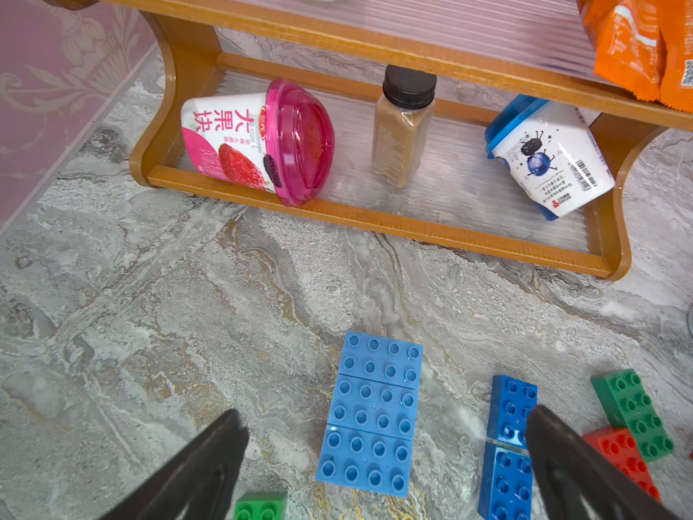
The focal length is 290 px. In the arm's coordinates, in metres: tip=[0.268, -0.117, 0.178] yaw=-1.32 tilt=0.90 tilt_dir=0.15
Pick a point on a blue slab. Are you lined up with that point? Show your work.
Blue slab: at (374, 414)
Spot straight below the gripper: (363, 407)
Gap right in the picture: about 0.007 m
Gap up in the picture: about -0.004 m
Picture right, in the arm's axes = (cos(yaw), sin(yaw)) = (cos(-1.32), sin(-1.32)) = (0.248, -0.969)
Picture up, in the arm's axes = (-sin(yaw), cos(yaw)) = (0.969, 0.248)
Move = gap right * picture right + gap up * picture up = 0.007 * (0.248, -0.969) + (-0.004) * (0.969, 0.248) = (-0.002, -0.008) m
Goal = tip + move = (0.268, -0.117) + (-0.002, -0.008) = (0.266, -0.125) m
Length of the move = sqrt((-0.002)^2 + (-0.008)^2) = 0.008 m
Lined up (within 0.02 m)? 0.008 < 0.02, so yes
